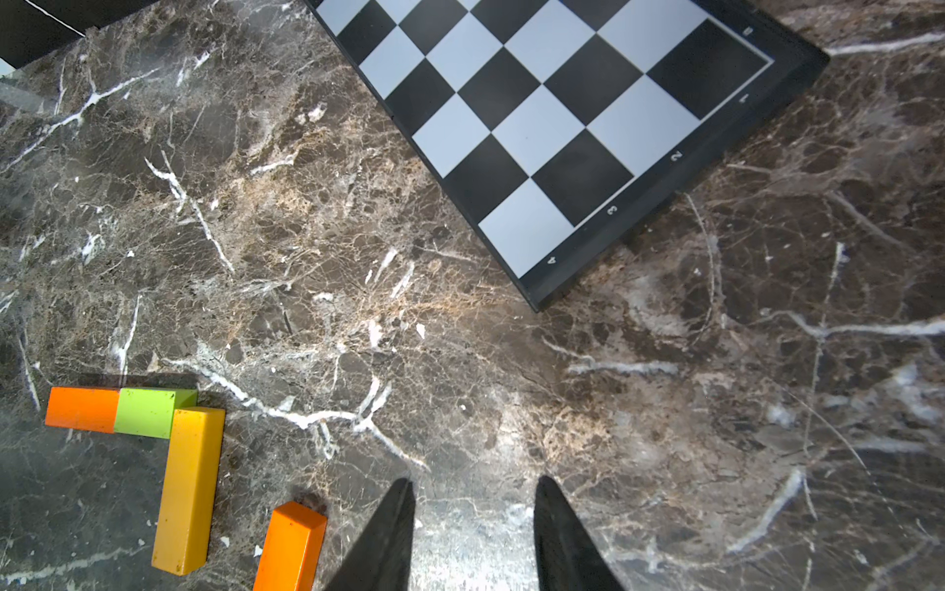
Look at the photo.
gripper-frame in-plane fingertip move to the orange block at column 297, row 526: left: 3.8 in; down: 3.8 in
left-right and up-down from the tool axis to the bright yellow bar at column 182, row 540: left: 7.1 in; down: 5.0 in
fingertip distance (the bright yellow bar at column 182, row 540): 9.0 in
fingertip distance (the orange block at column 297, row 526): 5.7 in
